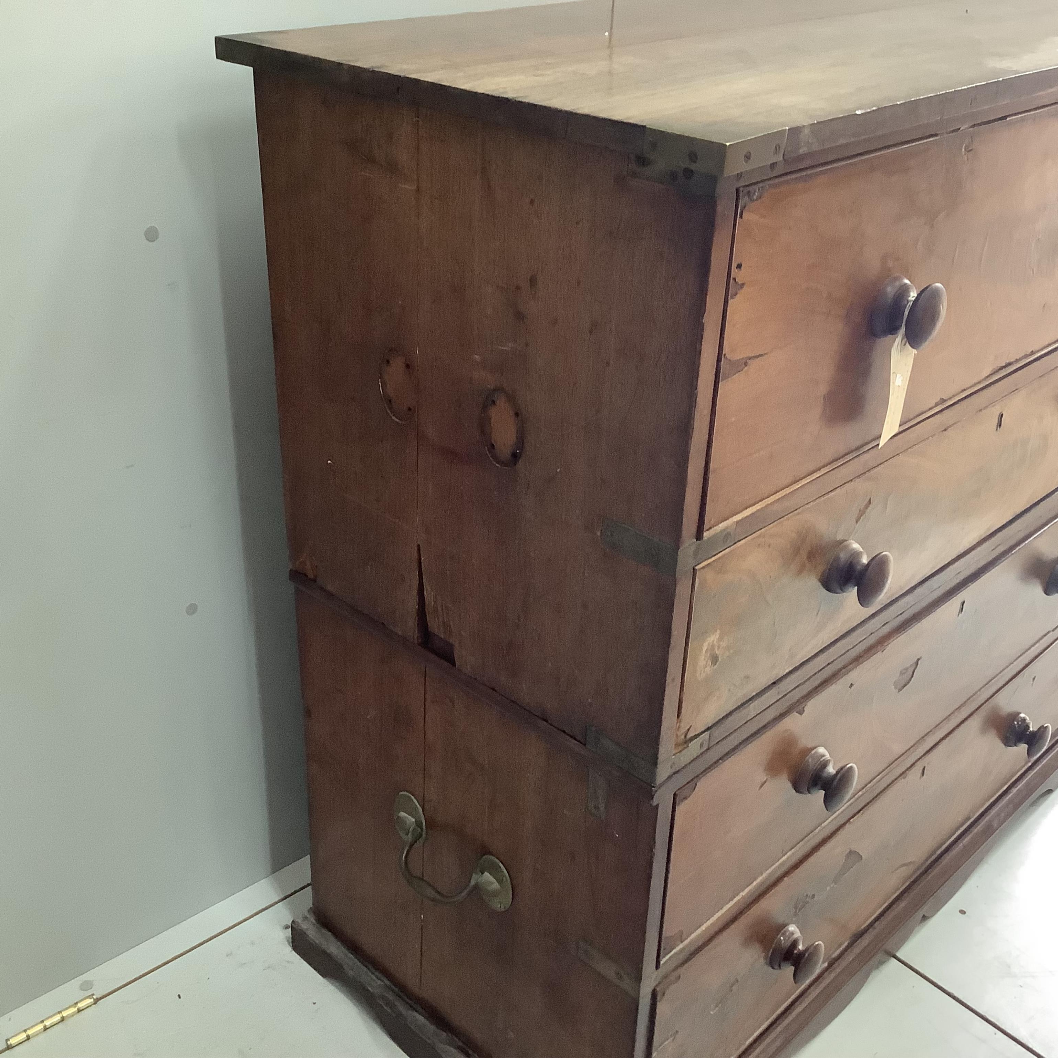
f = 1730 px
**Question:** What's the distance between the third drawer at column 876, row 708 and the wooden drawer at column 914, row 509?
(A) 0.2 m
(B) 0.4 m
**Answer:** (A)

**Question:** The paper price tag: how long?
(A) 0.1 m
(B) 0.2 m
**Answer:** (A)

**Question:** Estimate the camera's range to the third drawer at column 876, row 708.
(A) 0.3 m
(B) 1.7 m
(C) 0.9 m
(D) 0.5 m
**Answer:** (B)

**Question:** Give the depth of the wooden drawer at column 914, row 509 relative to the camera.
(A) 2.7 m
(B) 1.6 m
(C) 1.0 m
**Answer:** (B)

